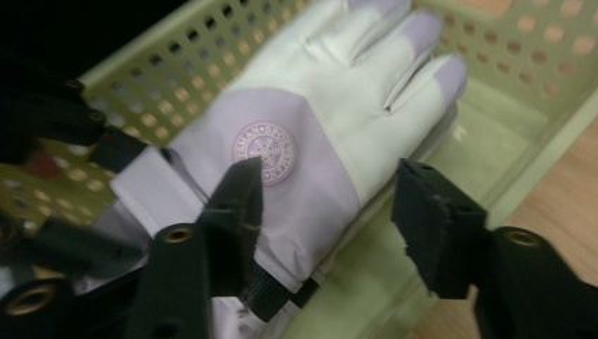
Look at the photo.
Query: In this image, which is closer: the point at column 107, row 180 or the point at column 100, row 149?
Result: The point at column 100, row 149.
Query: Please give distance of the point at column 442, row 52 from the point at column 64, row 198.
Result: 11.1 in.
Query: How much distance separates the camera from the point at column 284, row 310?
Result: 5.7 in.
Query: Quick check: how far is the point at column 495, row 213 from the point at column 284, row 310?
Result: 3.9 in.
